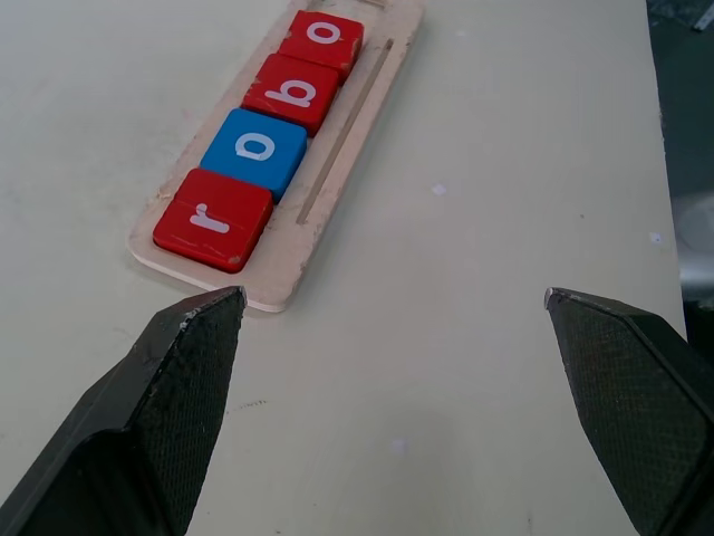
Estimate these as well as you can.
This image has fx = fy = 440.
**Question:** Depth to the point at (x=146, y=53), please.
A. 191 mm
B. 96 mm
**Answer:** A

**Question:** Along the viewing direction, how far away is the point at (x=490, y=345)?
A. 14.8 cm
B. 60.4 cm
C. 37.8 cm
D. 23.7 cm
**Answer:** A

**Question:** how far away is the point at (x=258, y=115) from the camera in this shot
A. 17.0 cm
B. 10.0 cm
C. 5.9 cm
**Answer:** A

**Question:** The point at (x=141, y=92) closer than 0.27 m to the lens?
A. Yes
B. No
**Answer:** A

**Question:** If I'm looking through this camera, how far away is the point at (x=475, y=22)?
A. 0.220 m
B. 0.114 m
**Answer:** A

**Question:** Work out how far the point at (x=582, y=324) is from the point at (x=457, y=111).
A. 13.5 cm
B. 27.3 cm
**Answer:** A

